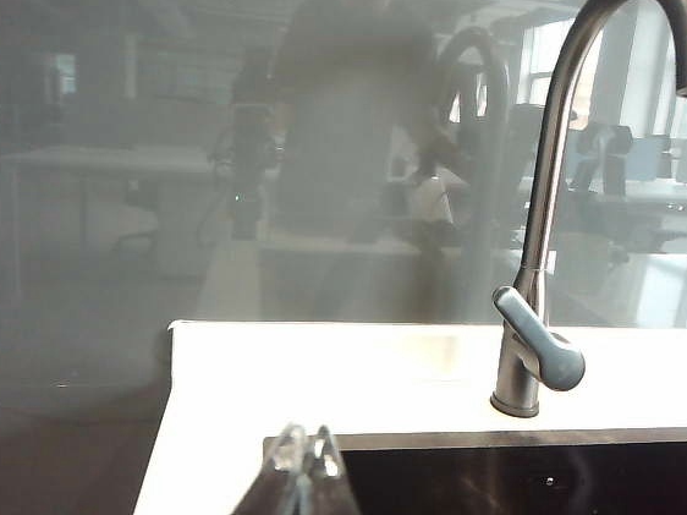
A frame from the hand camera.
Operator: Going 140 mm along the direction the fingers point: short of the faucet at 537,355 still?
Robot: yes
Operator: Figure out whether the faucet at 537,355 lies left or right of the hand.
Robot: right
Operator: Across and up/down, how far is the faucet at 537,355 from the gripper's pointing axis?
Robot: 153 mm right, 247 mm down
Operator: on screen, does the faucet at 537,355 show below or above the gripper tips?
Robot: above
